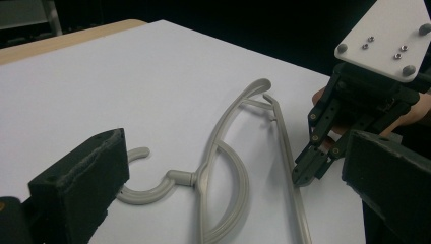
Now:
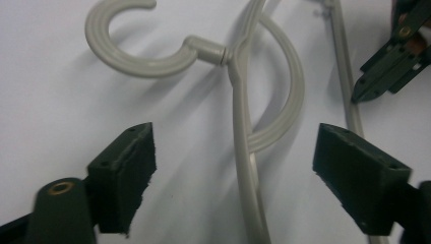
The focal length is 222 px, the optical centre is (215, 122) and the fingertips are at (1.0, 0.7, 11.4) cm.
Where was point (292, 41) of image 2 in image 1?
[239, 154]
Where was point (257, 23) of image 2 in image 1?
[216, 148]
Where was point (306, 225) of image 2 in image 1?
out of view
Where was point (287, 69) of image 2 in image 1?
[236, 178]
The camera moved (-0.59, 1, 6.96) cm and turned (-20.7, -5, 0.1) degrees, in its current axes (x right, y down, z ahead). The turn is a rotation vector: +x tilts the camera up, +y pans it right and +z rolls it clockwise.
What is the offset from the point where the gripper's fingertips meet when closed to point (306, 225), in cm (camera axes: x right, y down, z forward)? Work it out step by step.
Same point in image 1: out of view, so can't triangulate
Estimated depth ≈ 12.9 cm
Right of the camera = (x − centre x) × depth ÷ focal length = (306 − 215) × 12.9 ÷ 222 = 5.3 cm
Down from the camera = (y − centre y) × depth ÷ focal length = (225 − 122) × 12.9 ÷ 222 = 6.0 cm
From the fingertips = (right, down, depth) − fingertips = (5.3, 6.0, 12.9) − (1.0, 0.7, 11.4) = (4.3, 5.3, 1.5) cm
Between the fingers? no
